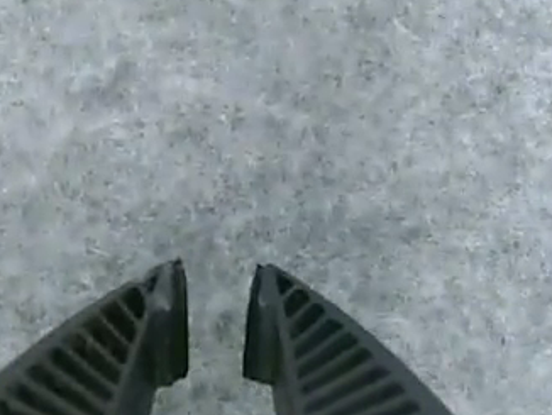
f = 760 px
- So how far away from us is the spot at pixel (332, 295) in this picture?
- About 0.170 metres
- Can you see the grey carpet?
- Yep
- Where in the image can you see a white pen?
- No white pen in this image
